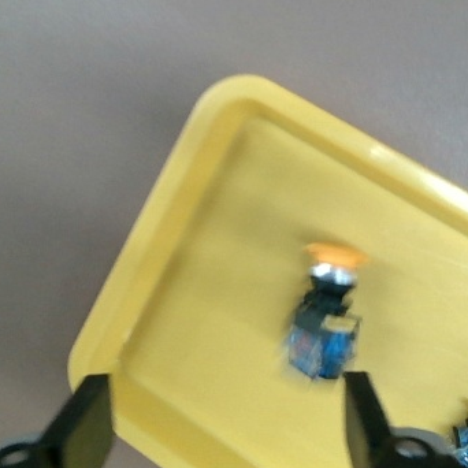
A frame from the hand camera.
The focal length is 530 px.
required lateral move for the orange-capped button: right
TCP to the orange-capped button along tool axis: 16.3 centimeters
